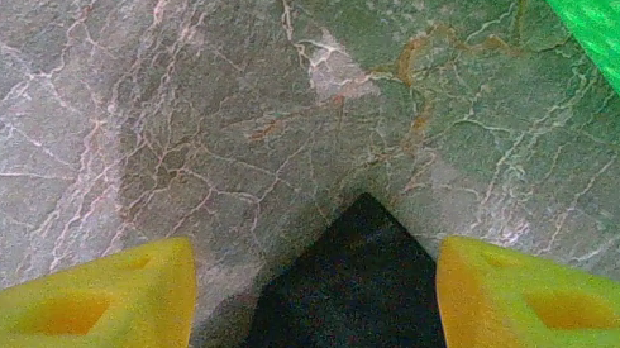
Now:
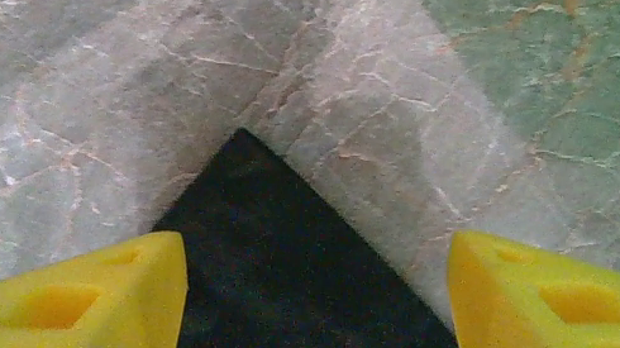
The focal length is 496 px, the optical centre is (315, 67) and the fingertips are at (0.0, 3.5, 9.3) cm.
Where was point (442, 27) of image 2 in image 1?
[256, 110]
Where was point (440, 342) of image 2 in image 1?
out of view
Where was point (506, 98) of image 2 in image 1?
[341, 179]
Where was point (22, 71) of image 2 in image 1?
out of view
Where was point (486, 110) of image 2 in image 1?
[319, 195]
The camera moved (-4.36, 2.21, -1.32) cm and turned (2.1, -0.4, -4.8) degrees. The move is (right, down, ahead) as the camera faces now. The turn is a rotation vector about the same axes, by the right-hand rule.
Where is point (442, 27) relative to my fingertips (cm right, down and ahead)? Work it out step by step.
Same point in image 1: (256, 110)
Lens distortion: small
Corrected for the turn = (256, 110) rotated by (-2.1, 0.4, 4.8) degrees = (255, 123)
Parallax in x = 255 - 442 = -187 px
Pixels from centre = 255 - 315 = -60 px
Depth = (focal length * move right - pixels from centre * move ahead) / parallax = (496 * (-4.36) - (-60) * (-1.32)) / (-187) = (-2162.56 - 79.2) / (-187) = -2241.76 / (-187) = 12.0 cm
Right of the camera = (x - centre x) * depth / focal length = (442 - 315) * 12.0 / 496 = 3.1 cm
Down from the camera = (y - centre y) * depth / focal length = (27 - 67) * 12.0 / 496 = -1.0 cm
Offset = (right, down, depth) - fingertips = (3.1, -1.0, 12.0) - (0.0, 3.5, 9.3) = (3.1, -4.5, 2.7) cm
Between the fingers? no
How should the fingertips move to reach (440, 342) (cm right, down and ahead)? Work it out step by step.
Same point in image 1: out of view, so can't triangulate
Depth by eye ~ 12.6 cm
Right of the camera = (x - centre x) * depth / focal length = (440 - 315) * 12.6 / 496 = 3.2 cm
Down from the camera = (y - centre y) * depth / focal length = (342 - 67) * 12.6 / 496 = 7.0 cm
Offset = (right, down, depth) - fingertips = (3.2, 7.0, 12.6) - (0.0, 3.5, 9.3) = (3.2, 3.5, 3.3) cm
Between the fingers? no
